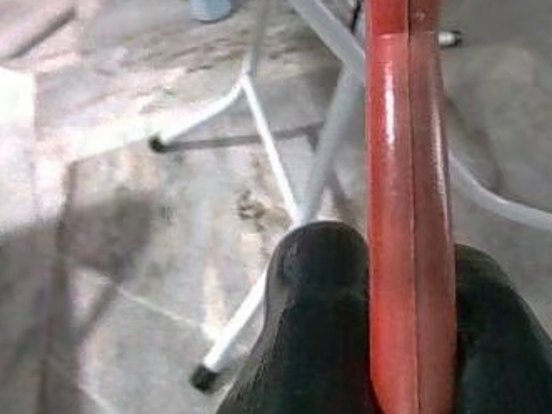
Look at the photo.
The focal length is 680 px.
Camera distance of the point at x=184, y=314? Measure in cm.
98.1 cm
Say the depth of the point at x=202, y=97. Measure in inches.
52.3 in
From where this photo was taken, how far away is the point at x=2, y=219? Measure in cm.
121.8 cm
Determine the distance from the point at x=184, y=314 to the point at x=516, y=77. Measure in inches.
27.3 in
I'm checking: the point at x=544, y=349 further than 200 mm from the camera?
no
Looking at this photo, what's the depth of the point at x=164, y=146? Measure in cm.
122.9 cm
